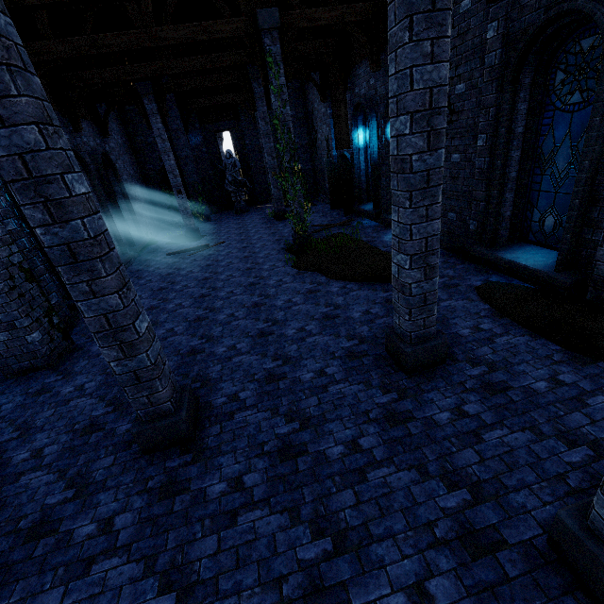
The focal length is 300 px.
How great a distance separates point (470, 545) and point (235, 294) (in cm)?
731

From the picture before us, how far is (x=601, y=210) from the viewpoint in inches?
195

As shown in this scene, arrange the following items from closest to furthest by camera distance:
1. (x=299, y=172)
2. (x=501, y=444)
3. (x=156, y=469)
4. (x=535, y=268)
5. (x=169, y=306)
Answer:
(x=501, y=444) < (x=156, y=469) < (x=535, y=268) < (x=169, y=306) < (x=299, y=172)

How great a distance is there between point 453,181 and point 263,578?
903 centimetres

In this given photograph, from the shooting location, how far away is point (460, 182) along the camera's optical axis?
7891 millimetres

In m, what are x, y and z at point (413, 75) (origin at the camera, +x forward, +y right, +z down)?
(3.12, 1.16, -2.34)

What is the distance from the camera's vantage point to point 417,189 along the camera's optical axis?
3.64 meters

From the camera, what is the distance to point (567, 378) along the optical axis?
4.23 meters

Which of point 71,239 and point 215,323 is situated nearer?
point 71,239

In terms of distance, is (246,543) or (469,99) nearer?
(246,543)

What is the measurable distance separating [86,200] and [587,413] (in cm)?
623

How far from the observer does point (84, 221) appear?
3.00m

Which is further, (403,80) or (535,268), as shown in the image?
(535,268)

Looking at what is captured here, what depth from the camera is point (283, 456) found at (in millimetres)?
3865

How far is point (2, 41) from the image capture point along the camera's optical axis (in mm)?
2396

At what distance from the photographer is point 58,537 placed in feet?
11.2

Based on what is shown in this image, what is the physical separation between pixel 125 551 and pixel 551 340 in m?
6.53

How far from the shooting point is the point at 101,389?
18.8 ft

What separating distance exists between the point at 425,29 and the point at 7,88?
3.76 m

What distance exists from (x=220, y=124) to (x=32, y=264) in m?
17.9

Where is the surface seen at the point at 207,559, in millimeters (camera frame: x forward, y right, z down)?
(2992, -940, 2548)

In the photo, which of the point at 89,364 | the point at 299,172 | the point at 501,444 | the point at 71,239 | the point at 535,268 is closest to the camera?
the point at 71,239

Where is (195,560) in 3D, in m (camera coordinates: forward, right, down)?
(3.00, -1.05, 2.56)
